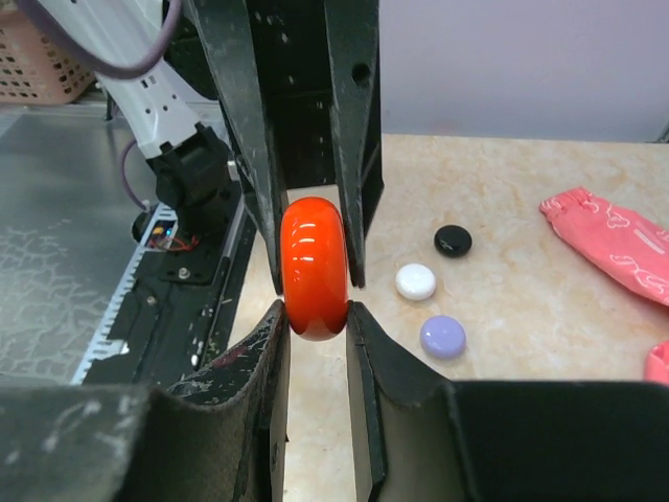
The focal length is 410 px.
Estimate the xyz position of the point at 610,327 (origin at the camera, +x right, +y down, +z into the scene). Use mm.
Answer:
(322, 85, 472)

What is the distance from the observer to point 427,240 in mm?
559

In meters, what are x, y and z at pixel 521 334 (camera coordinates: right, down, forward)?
(0.215, 0.092, 0.469)

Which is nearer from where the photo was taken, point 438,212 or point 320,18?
point 320,18

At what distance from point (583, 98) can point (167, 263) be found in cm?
73.5

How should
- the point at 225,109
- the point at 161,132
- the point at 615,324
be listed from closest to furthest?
1. the point at 225,109
2. the point at 161,132
3. the point at 615,324

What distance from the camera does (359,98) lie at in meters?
0.157

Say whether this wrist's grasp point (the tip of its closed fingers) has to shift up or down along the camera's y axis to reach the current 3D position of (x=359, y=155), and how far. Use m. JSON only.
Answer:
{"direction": "up", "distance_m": 0.058}

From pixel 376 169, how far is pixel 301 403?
0.975 ft

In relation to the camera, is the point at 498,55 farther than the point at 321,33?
Yes

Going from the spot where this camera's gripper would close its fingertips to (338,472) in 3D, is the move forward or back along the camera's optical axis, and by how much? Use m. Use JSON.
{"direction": "forward", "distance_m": 0.233}

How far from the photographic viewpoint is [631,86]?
68.8cm

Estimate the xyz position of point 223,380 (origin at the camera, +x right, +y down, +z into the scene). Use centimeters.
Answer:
(-2.1, 2.4, 7.9)

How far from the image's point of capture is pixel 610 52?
25.58 inches

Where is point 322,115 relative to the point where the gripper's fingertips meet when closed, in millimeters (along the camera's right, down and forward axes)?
(-2, -85, 41)

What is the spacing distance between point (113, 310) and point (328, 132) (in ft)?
1.359

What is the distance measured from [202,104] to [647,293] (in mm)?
755

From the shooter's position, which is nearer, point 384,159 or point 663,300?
point 663,300

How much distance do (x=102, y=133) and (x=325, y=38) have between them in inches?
27.28

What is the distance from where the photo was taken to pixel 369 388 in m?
0.087

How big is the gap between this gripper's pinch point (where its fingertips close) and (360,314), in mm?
24

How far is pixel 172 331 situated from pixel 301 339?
5.92 inches

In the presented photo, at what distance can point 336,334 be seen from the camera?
13.2 centimetres

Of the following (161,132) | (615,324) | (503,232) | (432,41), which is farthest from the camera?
(432,41)

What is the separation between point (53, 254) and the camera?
1.779 ft

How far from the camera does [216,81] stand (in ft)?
0.510

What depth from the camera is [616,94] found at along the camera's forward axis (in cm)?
70.1
